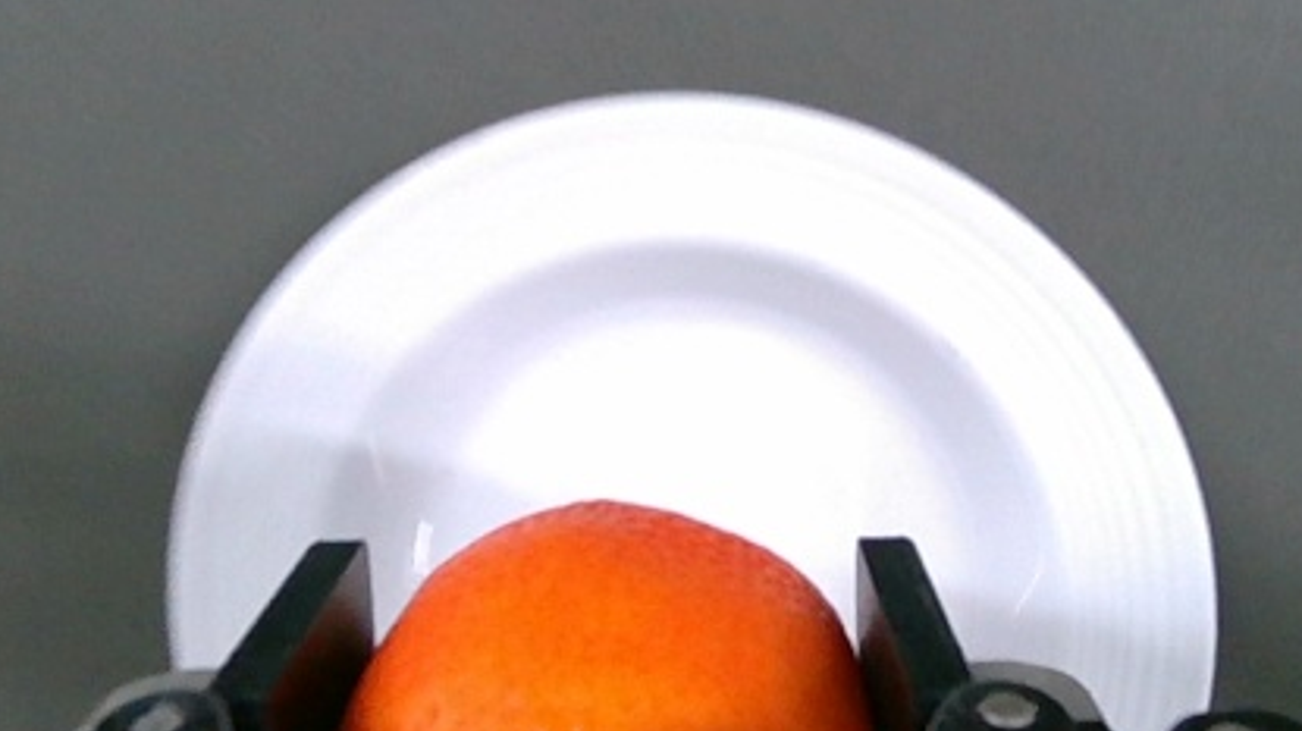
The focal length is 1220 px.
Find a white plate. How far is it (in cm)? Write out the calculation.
Position in the image: (751, 315)
Opposite edges: (223, 362), (1180, 442)
Apparent size = √((1180 - 223)² + (442 - 362)²) = 960 px
True size ≈ 20.3 cm
Distance from the camera = focal length · true size / apparent size = 1220 · 20.3 / 960 = 25.8 cm
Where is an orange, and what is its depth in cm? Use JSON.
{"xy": [610, 723], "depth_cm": 11.8}
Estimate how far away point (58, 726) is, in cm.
30.6
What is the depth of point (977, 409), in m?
0.26
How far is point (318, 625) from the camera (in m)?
0.14
